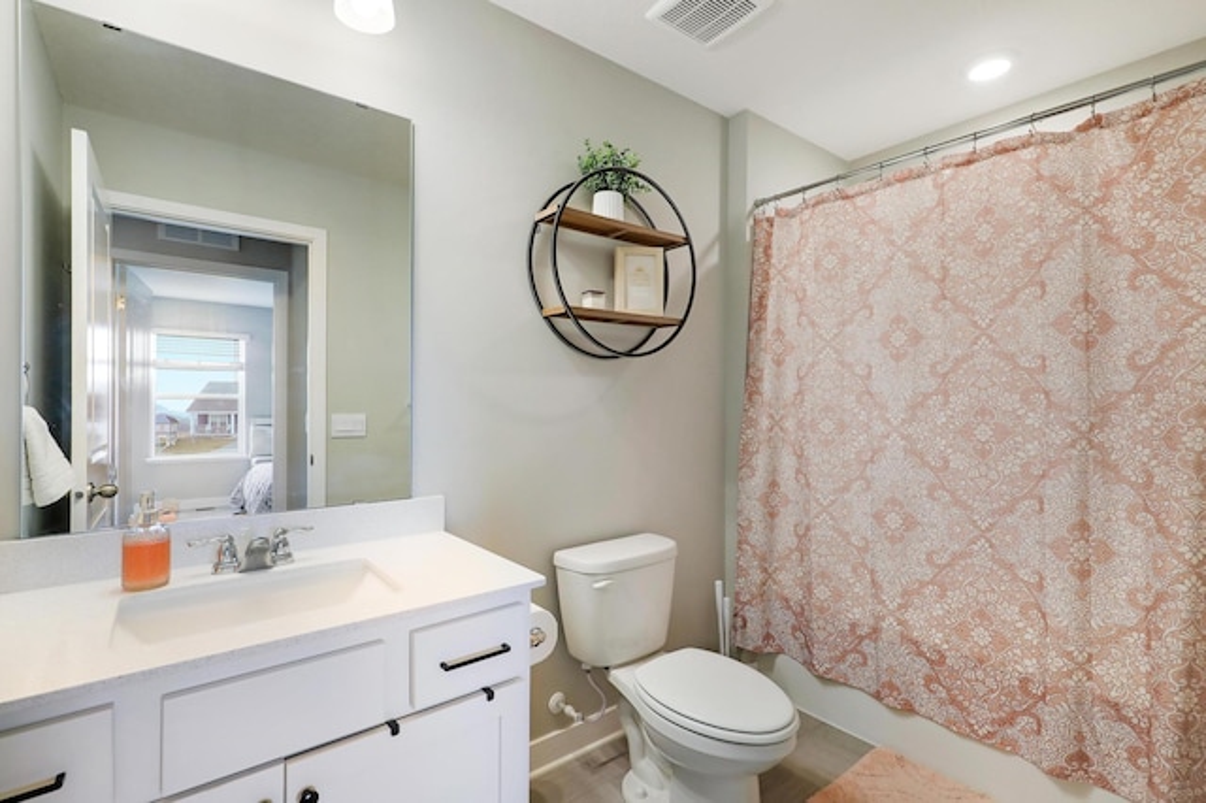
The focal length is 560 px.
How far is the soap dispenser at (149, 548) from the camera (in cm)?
111.4
